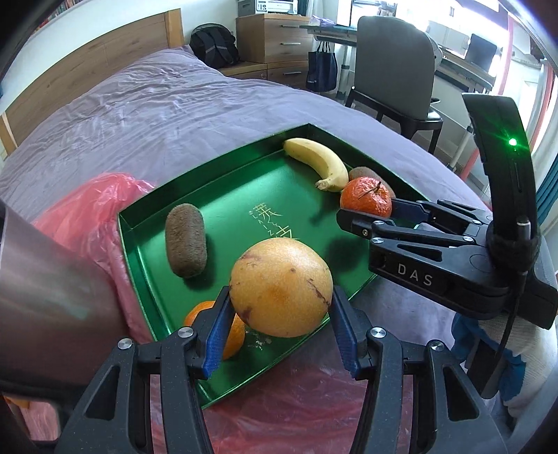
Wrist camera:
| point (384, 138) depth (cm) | 34 |
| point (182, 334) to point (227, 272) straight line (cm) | 12 |
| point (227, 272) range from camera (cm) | 19 |
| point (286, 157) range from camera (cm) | 29 |
